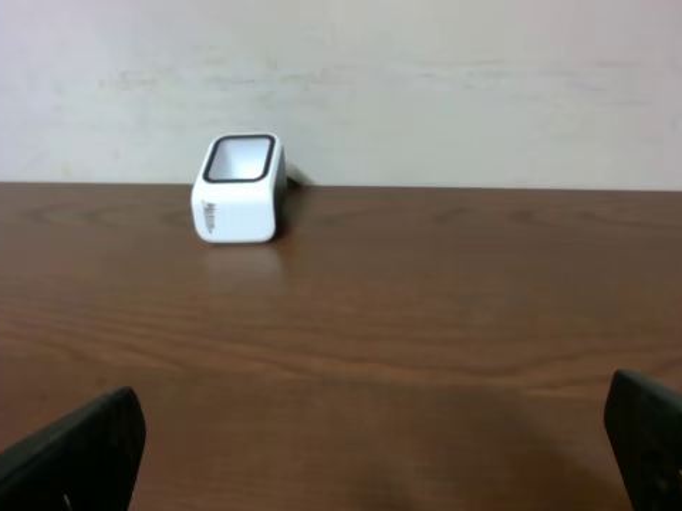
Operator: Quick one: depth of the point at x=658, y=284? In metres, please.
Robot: About 0.393 metres.
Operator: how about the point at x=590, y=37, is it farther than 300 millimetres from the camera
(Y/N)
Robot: Y.
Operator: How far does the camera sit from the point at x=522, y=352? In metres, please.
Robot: About 0.336 metres.
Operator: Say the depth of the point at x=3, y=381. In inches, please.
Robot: About 13.9 inches.
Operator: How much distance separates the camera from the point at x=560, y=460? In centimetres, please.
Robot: About 26.1 centimetres.
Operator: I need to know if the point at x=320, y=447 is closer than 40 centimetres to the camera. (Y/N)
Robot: Y.
